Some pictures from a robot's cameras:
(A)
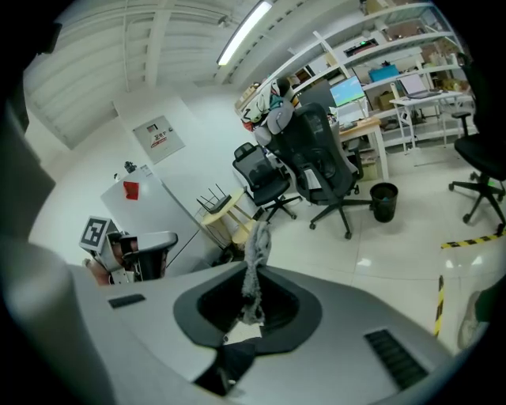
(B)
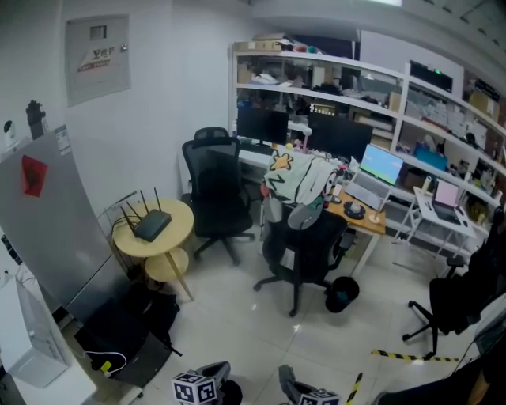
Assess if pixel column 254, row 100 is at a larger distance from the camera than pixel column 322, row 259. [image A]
No.
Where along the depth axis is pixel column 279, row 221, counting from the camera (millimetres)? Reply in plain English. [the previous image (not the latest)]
I'd say 1659 mm.
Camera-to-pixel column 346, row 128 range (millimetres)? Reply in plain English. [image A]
I'd estimate 767 mm.
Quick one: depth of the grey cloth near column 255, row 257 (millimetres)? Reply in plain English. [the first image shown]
It's roughly 102 mm from the lens.
